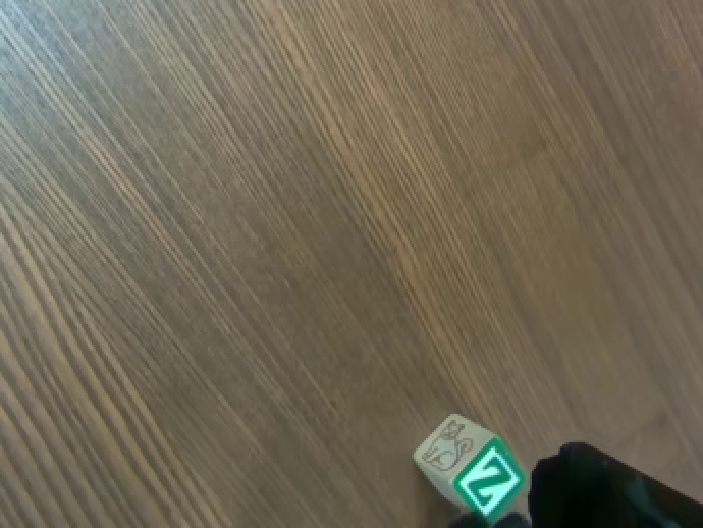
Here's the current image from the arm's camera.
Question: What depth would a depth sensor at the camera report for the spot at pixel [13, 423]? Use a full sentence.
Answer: From the lens, the spot at pixel [13, 423] is about 238 millimetres away.

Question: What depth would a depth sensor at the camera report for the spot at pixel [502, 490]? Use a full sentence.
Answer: From the look of it, the spot at pixel [502, 490] is 306 millimetres from the camera.

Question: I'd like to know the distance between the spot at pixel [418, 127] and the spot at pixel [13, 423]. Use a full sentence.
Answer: The distance separating the spot at pixel [418, 127] and the spot at pixel [13, 423] is roughly 211 millimetres.

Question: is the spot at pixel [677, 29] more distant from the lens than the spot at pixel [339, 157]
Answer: yes

